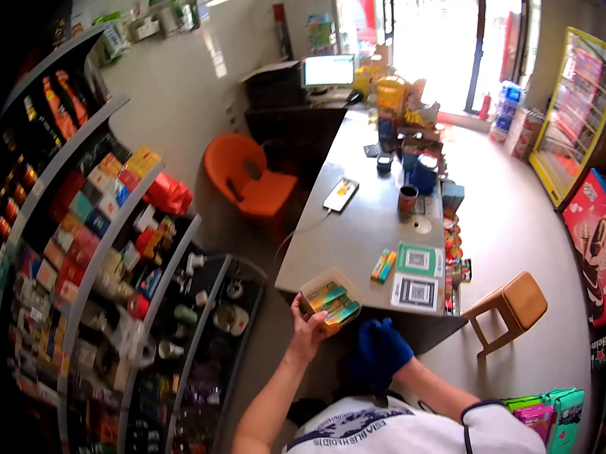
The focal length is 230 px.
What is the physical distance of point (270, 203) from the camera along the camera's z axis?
4.353ft

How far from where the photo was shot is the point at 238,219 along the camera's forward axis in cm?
156.0

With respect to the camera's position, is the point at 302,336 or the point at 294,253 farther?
the point at 294,253

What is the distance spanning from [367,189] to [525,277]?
36.84 inches

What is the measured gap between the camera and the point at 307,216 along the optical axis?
2.537 feet

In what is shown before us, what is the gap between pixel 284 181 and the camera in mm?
1429

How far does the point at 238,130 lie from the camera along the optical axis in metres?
1.525

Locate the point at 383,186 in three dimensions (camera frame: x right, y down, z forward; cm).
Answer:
(29.7, -15.4, 82.4)

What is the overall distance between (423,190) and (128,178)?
3.210 ft

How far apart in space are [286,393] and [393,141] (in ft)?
3.221

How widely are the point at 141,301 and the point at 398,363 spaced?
0.792 meters

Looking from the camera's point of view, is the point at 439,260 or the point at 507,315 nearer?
the point at 439,260

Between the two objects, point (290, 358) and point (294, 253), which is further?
point (294, 253)

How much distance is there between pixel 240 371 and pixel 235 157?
124.7 cm

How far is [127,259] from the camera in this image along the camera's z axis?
674mm

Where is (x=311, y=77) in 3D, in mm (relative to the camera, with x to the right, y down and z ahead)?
(24, -968, 1282)

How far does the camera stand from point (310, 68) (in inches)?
49.73

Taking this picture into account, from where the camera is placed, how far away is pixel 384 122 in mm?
929

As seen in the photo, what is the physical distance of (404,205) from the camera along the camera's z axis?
711 millimetres

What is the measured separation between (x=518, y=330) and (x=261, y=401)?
3.794 feet

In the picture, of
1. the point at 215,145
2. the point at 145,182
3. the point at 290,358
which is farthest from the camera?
the point at 215,145

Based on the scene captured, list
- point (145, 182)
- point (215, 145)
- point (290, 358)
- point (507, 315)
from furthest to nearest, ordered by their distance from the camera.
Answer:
point (215, 145) → point (507, 315) → point (145, 182) → point (290, 358)

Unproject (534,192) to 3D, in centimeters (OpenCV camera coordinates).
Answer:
(218.0, -38.4, 139.0)
